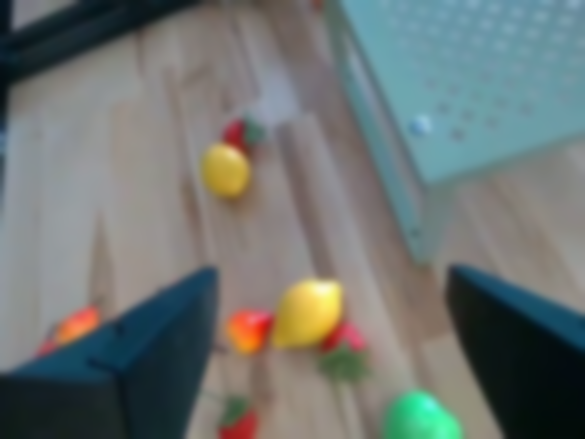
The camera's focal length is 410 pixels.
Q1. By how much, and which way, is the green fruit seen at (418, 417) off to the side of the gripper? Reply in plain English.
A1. To line the gripper up with the green fruit seen at (418, 417), it needs to move 0.064 meters right.

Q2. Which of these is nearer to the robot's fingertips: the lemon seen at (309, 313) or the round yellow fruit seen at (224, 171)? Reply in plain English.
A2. Of the lemon seen at (309, 313) and the round yellow fruit seen at (224, 171), the one with less distance to the fingertips is the lemon.

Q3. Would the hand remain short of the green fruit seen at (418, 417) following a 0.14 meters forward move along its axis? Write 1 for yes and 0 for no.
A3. 0

